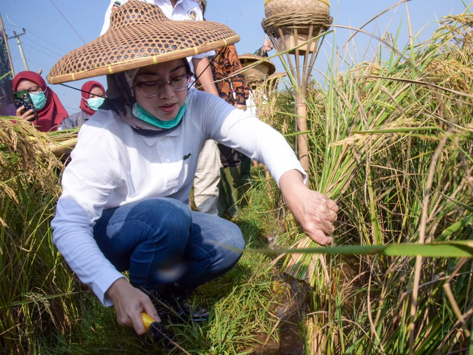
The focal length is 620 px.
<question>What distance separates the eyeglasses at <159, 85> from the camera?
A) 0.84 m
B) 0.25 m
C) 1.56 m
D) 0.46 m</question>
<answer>C) 1.56 m</answer>
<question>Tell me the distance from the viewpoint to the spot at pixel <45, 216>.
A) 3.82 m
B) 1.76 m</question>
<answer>B) 1.76 m</answer>
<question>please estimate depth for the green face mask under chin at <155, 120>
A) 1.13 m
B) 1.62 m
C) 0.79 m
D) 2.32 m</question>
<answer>B) 1.62 m</answer>
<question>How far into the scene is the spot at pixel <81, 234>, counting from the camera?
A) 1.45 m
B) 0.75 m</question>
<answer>A) 1.45 m</answer>
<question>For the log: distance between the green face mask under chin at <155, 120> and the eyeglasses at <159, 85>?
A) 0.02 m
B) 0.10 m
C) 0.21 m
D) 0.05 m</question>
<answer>B) 0.10 m</answer>
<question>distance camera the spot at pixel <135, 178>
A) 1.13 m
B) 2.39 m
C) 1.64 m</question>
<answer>C) 1.64 m</answer>
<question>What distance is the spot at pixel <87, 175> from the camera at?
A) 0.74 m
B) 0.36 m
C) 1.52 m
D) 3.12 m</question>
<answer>C) 1.52 m</answer>
